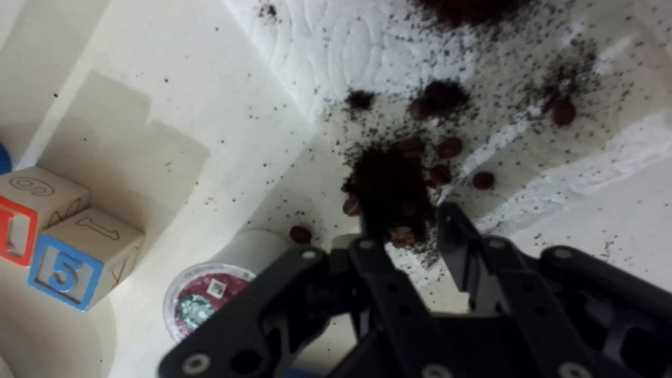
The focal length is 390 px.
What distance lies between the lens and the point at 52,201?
0.167 m

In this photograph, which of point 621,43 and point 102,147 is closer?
point 621,43

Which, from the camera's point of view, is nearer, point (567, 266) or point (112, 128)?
point (567, 266)

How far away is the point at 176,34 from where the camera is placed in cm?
15.9

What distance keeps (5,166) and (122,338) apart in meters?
0.106

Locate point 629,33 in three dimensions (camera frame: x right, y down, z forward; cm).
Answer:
(10.6, -5.7, 14.0)

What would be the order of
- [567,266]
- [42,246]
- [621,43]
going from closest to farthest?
[567,266], [621,43], [42,246]

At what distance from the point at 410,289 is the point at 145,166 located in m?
0.140

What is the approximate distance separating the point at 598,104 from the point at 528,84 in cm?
2.8

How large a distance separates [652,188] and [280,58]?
0.526 feet

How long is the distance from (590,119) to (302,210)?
0.124 metres

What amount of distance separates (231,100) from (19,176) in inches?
4.05

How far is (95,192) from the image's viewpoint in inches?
7.35

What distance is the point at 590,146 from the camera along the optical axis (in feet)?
0.506

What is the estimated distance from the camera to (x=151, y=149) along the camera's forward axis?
0.176 meters

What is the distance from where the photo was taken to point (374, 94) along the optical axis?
157 millimetres

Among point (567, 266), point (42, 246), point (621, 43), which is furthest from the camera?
point (42, 246)

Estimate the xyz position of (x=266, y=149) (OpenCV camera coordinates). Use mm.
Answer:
(-32, -18, 170)

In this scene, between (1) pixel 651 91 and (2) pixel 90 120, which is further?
(2) pixel 90 120

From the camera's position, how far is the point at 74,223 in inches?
6.81

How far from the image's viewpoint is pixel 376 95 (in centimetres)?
15.7

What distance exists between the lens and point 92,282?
16.6cm

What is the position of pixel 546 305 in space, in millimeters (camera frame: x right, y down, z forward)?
(49, 27, 90)
